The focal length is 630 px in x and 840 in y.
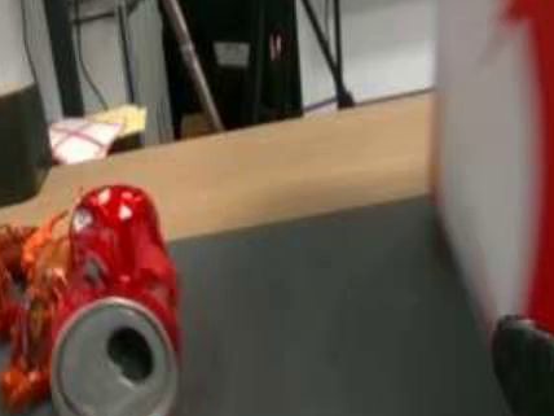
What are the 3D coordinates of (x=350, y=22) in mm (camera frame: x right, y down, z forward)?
(276, -548, 2681)

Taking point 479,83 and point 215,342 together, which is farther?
point 215,342

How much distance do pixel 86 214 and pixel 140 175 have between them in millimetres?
262

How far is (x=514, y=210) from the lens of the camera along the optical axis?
22.0 cm

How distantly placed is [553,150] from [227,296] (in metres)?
0.210

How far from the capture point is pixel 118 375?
0.257 m

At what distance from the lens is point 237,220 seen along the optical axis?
461 mm

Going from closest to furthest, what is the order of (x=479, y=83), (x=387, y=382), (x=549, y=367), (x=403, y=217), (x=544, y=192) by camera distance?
(x=549, y=367)
(x=544, y=192)
(x=479, y=83)
(x=387, y=382)
(x=403, y=217)

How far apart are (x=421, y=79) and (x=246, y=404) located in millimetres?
2622

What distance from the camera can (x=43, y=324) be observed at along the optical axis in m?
0.316

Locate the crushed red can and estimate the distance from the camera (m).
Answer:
[119, 318], 0.248 m

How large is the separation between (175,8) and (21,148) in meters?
2.030

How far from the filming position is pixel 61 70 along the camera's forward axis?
1.268 metres

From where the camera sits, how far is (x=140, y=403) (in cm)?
26.2

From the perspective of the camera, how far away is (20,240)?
0.416 meters

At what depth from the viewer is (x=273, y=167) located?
0.556 m

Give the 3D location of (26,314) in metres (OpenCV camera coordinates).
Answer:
(-0.135, 0.042, 0.321)

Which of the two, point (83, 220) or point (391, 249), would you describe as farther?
point (391, 249)
